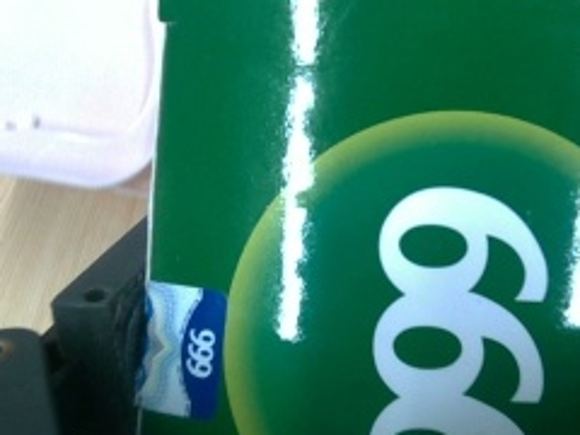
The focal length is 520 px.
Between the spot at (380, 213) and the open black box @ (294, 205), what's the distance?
no open black box in view
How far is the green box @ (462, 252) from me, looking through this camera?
6.6 cm
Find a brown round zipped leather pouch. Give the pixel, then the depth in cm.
can't see any brown round zipped leather pouch
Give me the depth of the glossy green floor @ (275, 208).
not visible
